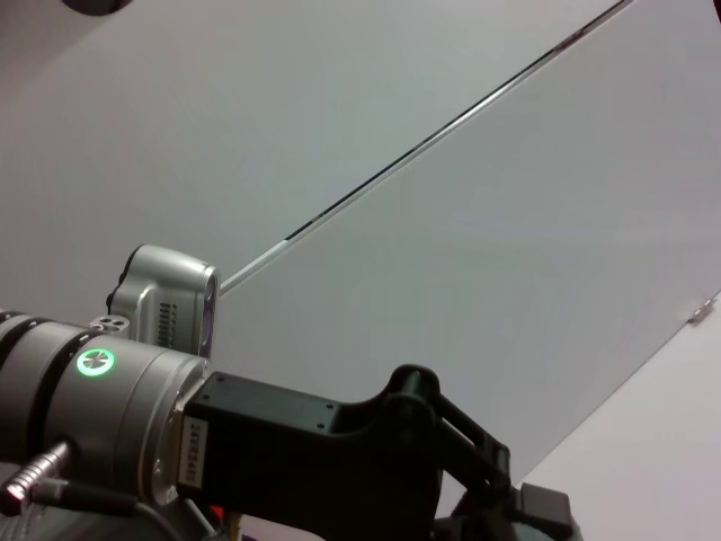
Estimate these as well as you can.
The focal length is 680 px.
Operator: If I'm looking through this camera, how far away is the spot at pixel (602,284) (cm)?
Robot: I'd say 84.7 centimetres.
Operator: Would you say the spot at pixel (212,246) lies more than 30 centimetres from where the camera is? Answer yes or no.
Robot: yes
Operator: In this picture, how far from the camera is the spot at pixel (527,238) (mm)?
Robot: 788 millimetres.
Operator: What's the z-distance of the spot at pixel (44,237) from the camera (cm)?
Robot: Somewhere near 58.1 centimetres.
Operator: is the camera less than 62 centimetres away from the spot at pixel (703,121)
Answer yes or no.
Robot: no
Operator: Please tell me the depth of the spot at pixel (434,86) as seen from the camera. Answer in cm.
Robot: Close to 71.9 centimetres.
